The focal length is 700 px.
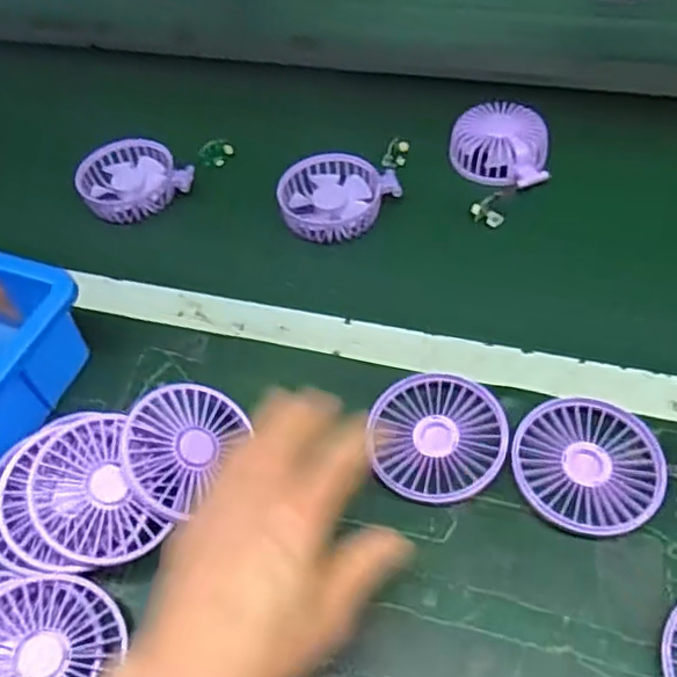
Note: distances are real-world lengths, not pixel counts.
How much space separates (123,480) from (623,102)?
0.638 m

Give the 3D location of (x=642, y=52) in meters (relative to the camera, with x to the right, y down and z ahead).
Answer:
(0.329, -0.309, 0.755)

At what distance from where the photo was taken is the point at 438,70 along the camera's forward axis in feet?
2.640

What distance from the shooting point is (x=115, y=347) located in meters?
0.514

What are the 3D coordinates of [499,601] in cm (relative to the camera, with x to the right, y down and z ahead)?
(9.1, 14.8, 39.4)

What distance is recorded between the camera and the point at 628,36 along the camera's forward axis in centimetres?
77.9

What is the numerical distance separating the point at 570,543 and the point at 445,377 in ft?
0.420

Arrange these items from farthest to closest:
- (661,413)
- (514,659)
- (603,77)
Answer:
(603,77) → (661,413) → (514,659)

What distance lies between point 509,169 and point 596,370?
0.220 m

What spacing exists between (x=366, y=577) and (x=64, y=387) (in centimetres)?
27.6

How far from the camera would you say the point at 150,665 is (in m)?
0.286

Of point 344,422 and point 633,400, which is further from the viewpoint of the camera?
point 633,400

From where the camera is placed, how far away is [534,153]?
2.037ft

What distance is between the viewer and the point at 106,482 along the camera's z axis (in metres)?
0.408

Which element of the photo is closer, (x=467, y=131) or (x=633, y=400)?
(x=633, y=400)

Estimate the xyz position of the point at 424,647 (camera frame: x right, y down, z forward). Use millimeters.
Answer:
(48, 170, 385)

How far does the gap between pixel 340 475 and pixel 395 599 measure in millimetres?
103

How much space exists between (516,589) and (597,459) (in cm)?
9.4

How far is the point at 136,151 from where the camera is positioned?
2.209ft

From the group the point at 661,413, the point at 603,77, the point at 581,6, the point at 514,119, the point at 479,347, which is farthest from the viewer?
the point at 581,6

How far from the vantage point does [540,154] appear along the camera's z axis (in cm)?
62.5

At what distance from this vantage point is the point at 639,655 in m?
0.371

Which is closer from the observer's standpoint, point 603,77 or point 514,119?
point 514,119
